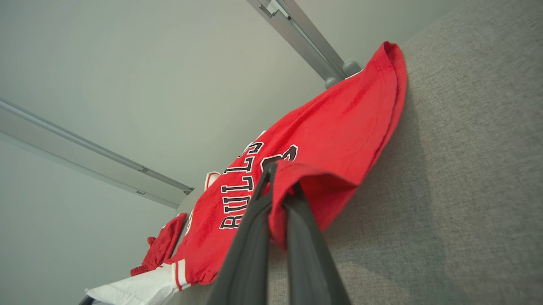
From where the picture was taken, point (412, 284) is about 0.128 m away.
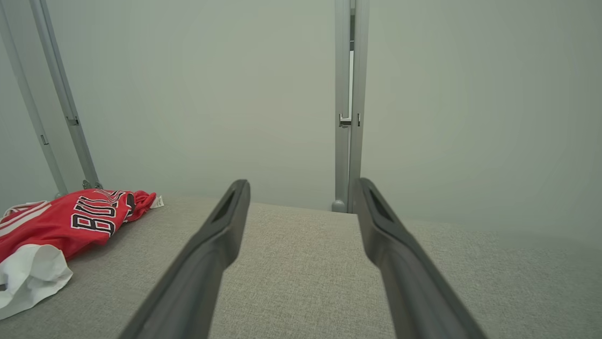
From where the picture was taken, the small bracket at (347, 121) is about 0.659 m away.
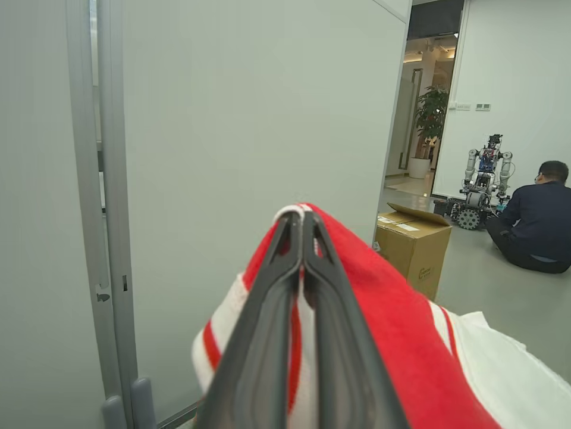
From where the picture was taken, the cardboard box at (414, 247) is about 1.037 m away.
